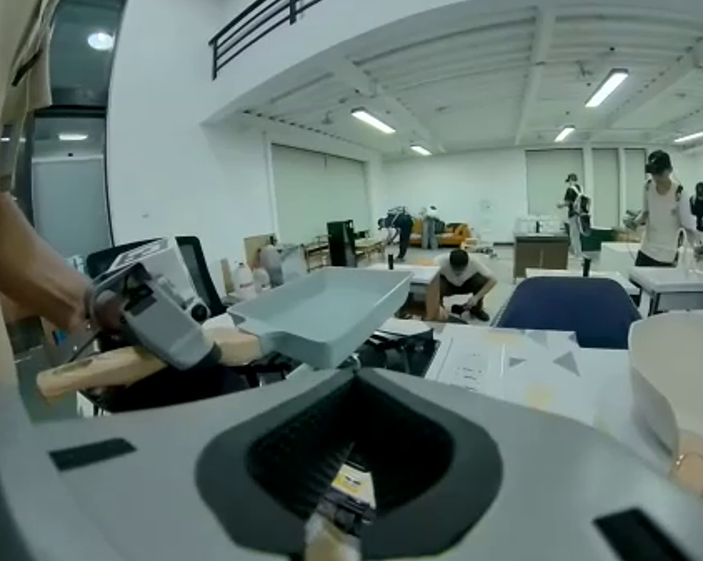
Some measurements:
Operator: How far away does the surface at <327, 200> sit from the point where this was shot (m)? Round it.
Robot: ~4.82m.
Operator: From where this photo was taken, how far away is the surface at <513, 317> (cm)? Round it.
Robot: ~54cm.
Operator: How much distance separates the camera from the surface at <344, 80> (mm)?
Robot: ~2223mm.
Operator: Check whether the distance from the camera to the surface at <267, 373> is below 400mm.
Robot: Yes.
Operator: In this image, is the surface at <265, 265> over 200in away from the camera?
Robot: No.
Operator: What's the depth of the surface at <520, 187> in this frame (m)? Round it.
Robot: ~4.34m.
